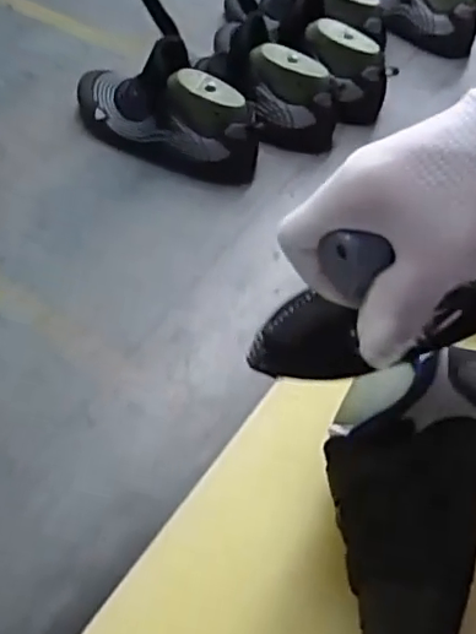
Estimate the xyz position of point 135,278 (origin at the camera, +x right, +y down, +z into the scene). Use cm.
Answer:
(-9.5, -3.7, 64.1)

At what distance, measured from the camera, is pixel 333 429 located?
1.459ft

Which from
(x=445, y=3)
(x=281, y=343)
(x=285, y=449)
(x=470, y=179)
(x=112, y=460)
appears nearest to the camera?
(x=470, y=179)

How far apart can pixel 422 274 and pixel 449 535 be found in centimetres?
15.9

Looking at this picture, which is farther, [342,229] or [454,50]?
[454,50]

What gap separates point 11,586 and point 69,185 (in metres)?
0.391

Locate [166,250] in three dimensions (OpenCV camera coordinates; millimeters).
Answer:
(-69, -65, 662)

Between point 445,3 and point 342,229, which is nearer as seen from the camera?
point 342,229

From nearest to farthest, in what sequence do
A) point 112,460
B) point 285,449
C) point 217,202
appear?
point 285,449
point 112,460
point 217,202

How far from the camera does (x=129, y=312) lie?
617mm

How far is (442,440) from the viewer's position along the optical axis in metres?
0.404

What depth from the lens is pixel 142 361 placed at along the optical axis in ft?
1.922

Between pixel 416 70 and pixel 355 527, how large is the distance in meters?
0.630

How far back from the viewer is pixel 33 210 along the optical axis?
0.691 metres

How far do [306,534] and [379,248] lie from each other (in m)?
0.215

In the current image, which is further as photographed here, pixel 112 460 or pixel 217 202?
pixel 217 202

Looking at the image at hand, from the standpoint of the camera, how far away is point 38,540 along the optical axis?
19.54 inches

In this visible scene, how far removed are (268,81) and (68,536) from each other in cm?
47.5

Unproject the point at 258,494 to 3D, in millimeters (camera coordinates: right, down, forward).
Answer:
(12, 108, 445)

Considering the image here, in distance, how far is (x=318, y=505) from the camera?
445 millimetres

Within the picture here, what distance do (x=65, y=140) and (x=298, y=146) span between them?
25.9 cm

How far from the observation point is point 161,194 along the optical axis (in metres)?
0.703

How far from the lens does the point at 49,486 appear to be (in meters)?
0.518
